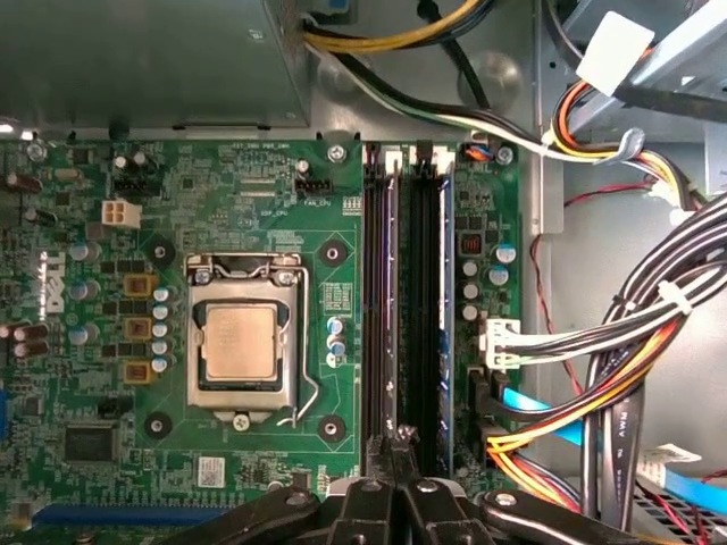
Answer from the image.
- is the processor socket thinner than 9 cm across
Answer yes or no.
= yes
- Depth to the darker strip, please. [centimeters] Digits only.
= 18.5
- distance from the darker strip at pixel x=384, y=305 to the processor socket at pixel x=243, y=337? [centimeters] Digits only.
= 6.1
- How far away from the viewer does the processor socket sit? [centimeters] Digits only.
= 18.9
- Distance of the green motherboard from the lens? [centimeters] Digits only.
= 19.5
